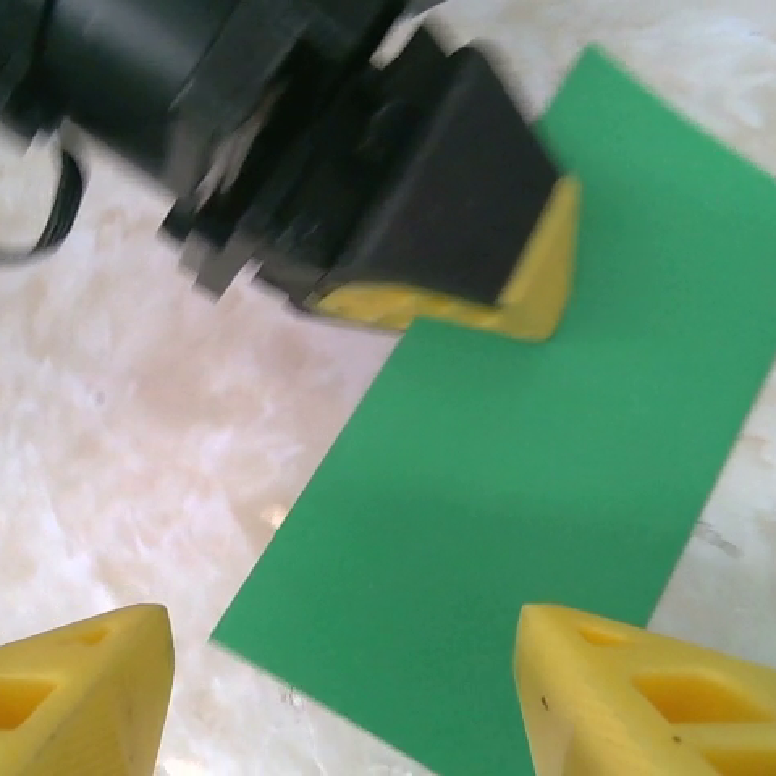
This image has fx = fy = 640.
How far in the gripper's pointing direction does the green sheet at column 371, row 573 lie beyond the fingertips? The green sheet at column 371, row 573: 0.047 meters.
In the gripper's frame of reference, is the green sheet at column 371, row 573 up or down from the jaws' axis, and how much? Shift 0.030 meters down.
